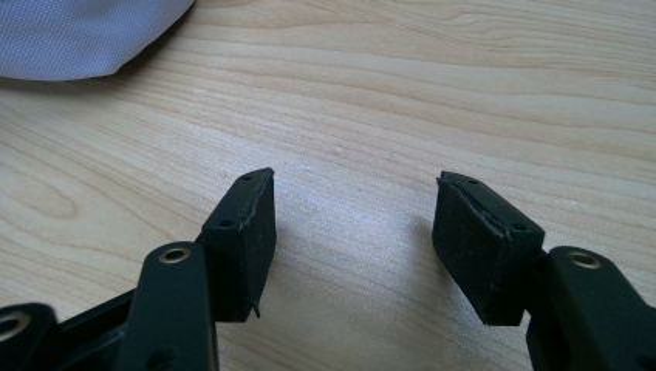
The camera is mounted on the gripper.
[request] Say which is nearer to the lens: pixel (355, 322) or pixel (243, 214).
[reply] Pixel (243, 214).
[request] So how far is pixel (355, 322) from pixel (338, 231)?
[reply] 2.8 cm.
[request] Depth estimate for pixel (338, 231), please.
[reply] 10.9 cm.
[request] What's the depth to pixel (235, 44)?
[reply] 15.4 cm.
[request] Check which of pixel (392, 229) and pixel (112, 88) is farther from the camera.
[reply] Pixel (112, 88).
